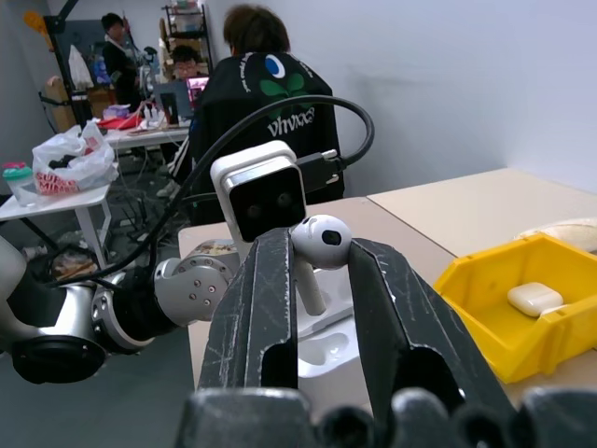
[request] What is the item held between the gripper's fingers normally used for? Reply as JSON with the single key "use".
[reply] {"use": "listening to audio"}
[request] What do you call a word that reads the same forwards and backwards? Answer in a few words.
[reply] A palindrome
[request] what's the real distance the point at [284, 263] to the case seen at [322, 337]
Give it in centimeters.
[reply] 32.7
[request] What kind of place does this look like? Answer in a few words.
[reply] A workshop or robotics lab
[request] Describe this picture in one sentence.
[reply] A dark gripper holds a white earbud above a light-colored table with a yellow bin on it, while another robot arm is at the left and people are in the background.
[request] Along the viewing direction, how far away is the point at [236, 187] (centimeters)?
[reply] 18.1
